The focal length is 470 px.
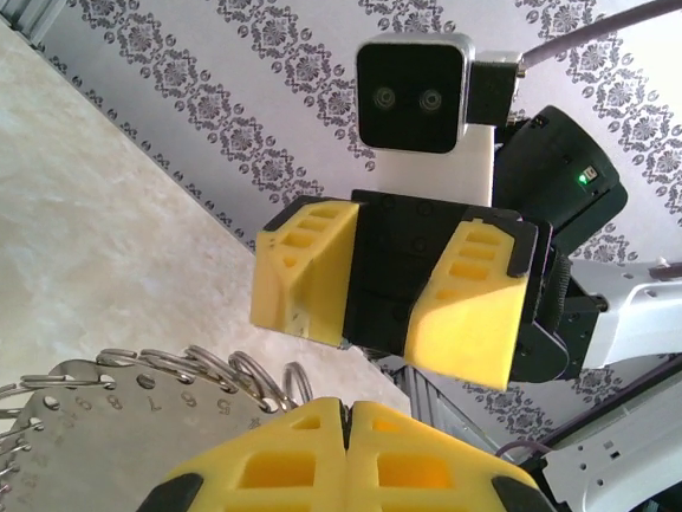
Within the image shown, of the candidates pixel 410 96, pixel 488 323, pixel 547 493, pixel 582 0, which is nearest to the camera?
pixel 488 323

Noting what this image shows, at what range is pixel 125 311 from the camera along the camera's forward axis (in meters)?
0.381

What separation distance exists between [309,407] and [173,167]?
0.643m

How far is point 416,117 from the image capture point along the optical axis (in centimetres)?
17.9

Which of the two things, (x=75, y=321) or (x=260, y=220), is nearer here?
(x=75, y=321)

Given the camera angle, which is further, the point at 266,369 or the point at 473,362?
the point at 266,369

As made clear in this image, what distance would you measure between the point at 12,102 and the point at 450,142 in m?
0.457

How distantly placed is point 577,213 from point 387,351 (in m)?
0.137

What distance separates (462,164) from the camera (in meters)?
0.191

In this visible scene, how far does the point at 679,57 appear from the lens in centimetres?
56.3

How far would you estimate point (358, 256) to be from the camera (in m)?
0.194

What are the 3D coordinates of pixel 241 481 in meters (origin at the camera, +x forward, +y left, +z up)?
(0.066, 0.014, -0.032)

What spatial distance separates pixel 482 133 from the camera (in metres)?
0.184

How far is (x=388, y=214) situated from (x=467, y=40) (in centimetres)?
7.2

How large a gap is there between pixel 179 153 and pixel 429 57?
561 millimetres

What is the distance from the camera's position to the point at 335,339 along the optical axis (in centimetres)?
18.3

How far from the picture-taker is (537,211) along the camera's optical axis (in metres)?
0.245

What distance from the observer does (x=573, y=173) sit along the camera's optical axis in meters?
0.237

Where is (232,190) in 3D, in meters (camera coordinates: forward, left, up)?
(0.673, 0.157, 0.094)

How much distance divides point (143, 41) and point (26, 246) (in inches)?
14.76

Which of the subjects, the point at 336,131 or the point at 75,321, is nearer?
the point at 75,321

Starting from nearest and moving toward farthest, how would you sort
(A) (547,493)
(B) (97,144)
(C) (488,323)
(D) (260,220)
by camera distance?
(C) (488,323), (A) (547,493), (B) (97,144), (D) (260,220)

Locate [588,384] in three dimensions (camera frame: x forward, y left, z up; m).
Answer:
(0.759, -0.408, -0.212)
